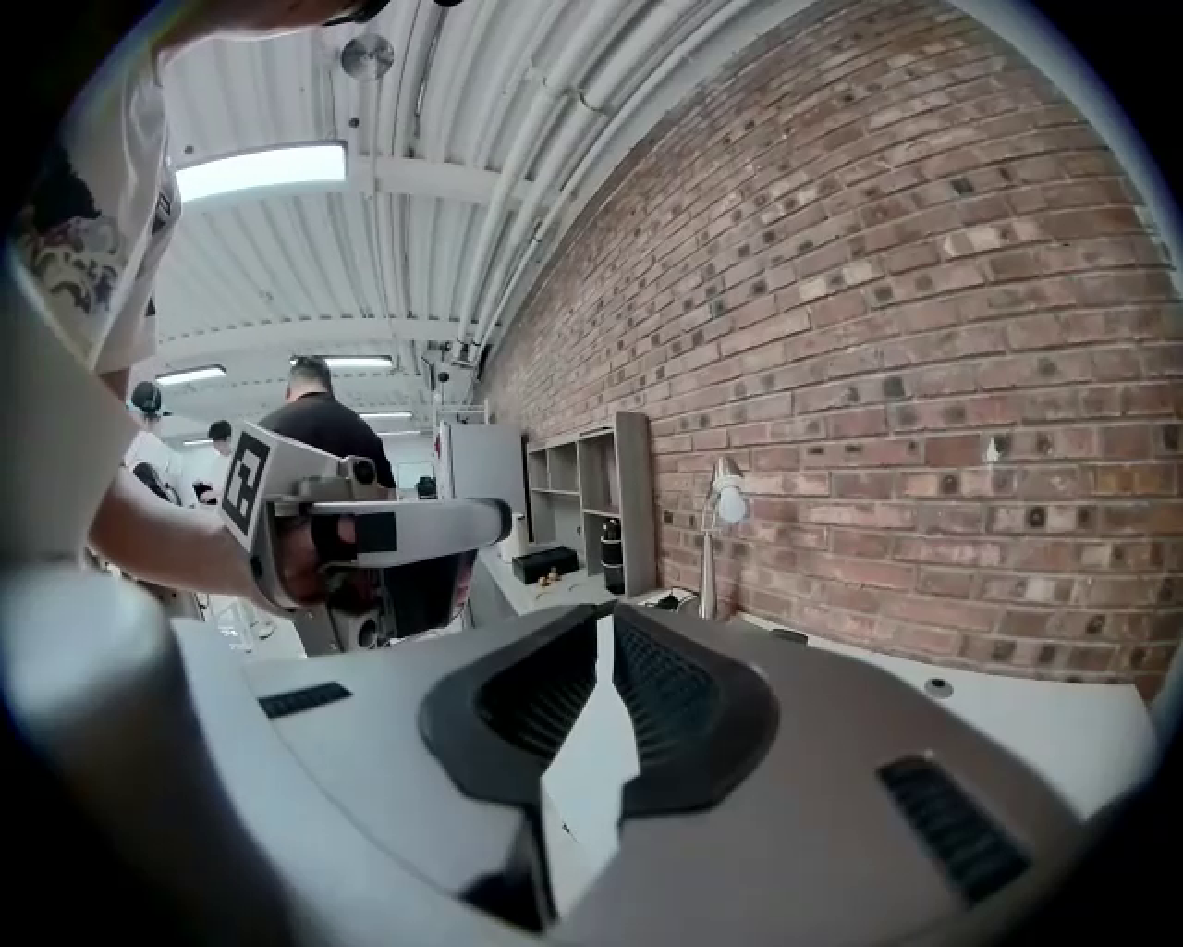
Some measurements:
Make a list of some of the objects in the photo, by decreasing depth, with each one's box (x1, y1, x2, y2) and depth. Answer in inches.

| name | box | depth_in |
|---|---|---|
| grey wooden shelf unit | [527, 412, 656, 597] | 42.6 |
| black box | [512, 546, 579, 584] | 41.3 |
| black bottle | [601, 520, 625, 594] | 35.9 |
| white desk lamp | [699, 455, 749, 620] | 19.0 |

